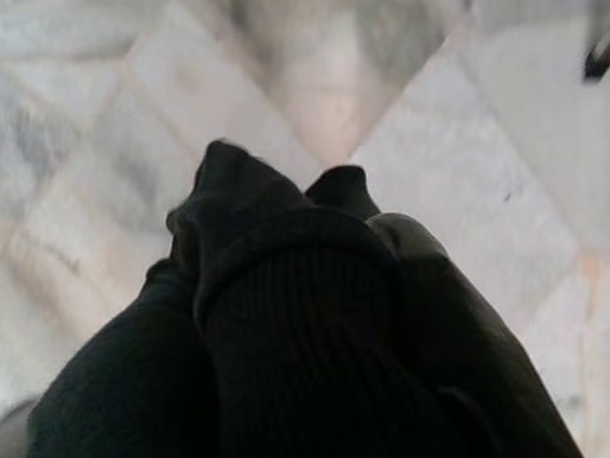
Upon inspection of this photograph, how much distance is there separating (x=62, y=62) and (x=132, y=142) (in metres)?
0.13

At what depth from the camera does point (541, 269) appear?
62.0cm

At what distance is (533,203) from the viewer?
61.1 cm

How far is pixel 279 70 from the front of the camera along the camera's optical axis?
0.59m

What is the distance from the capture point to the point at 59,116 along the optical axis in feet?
1.92

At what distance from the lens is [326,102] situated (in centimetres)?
59.0

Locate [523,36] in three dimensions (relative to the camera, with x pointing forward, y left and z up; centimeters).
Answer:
(59.2, -27.0, 23.7)

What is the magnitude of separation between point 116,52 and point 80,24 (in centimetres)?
5.5

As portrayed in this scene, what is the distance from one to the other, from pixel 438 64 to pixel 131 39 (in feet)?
1.23

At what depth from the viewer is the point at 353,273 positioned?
62mm

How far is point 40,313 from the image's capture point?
60.7cm

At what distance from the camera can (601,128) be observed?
1.990 ft

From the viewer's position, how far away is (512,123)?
60.0 centimetres

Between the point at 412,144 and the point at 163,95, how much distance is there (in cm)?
31.1

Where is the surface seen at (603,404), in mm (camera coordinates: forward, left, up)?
(637, -399, -234)

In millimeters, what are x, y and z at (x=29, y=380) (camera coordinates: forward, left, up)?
(613, 355, -195)

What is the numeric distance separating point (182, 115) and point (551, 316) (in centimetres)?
53.6

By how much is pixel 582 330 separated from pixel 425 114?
13.86 inches
